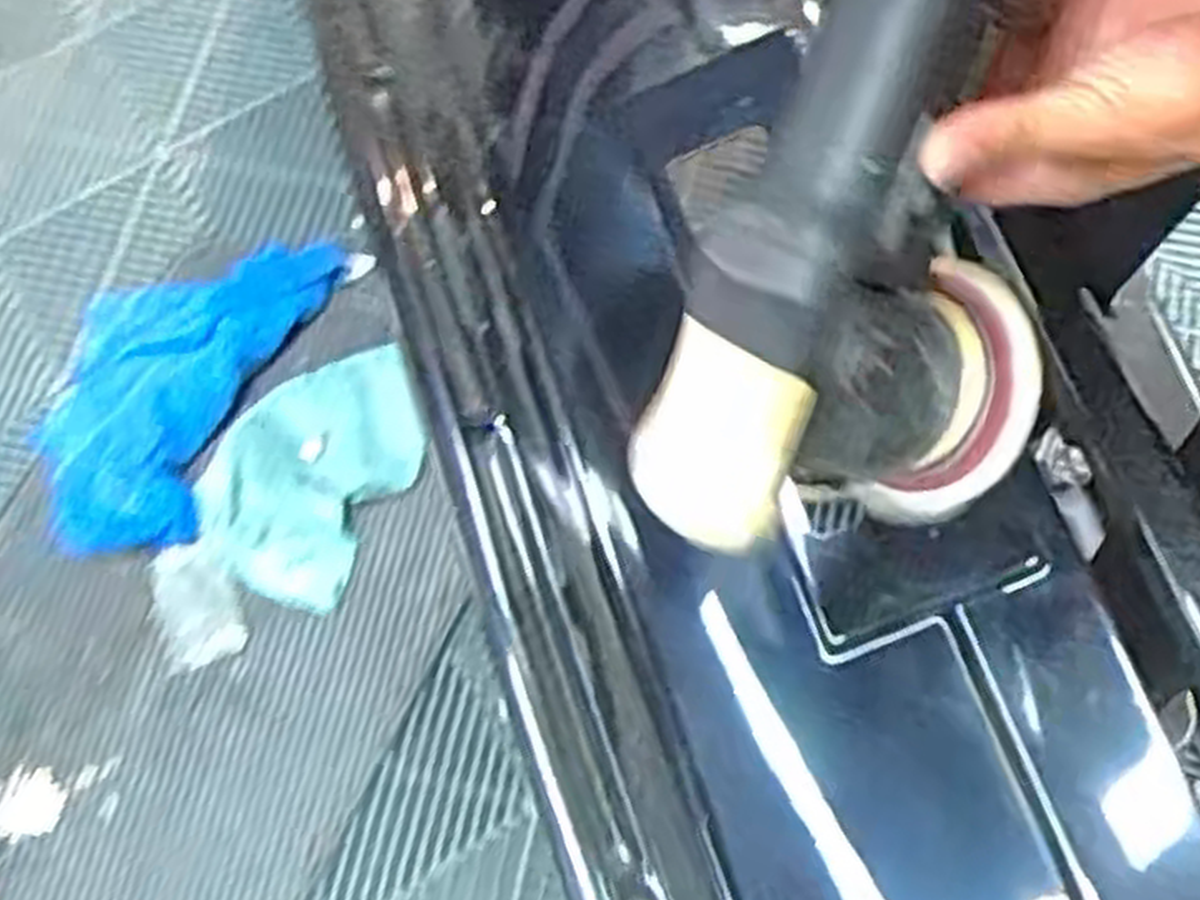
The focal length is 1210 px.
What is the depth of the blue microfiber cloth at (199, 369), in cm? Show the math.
Endpoints: (267, 247), (82, 558)
Physical span ~ 34.5 cm
Apparent span = sqrt((267 - 82)**2 + (558 - 247)**2) = 362 px
Depth = focal length * physical span / apparent span = 1210 * 34.5 / 362 = 115.3 cm
